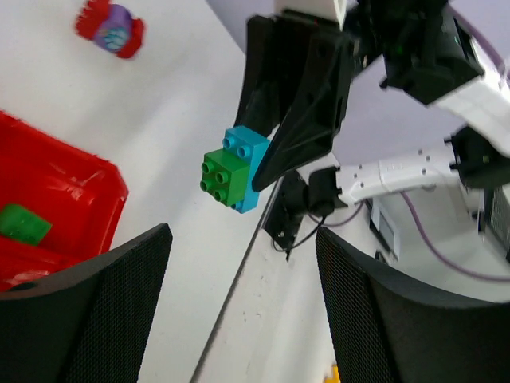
Would the part of the red tray near (69, 187) survive a crop that discards the right half of the image?

yes

Rotating the image by a half turn, which half holds the red tray near (69, 187), right or left?

right

